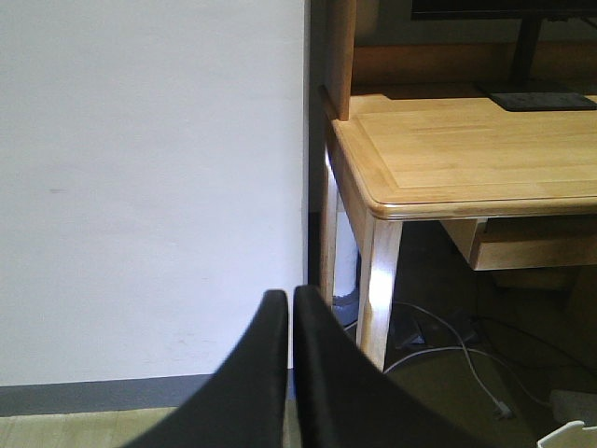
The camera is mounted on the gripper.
1. Which is closer: the point at (246,169), the point at (313,267)?
The point at (246,169).
2. Depth reading at the point at (423,341), in inches?
53 in.
3. Which of the point at (531,199) and the point at (356,215) is at the front, depth-wise?
The point at (531,199).
4. Tell me the distance from the viewpoint to the point at (262,20). Measure in inches.
28 in.
5. Looking at this photo, what's the depth of the point at (125,14), in inches?
28 in.
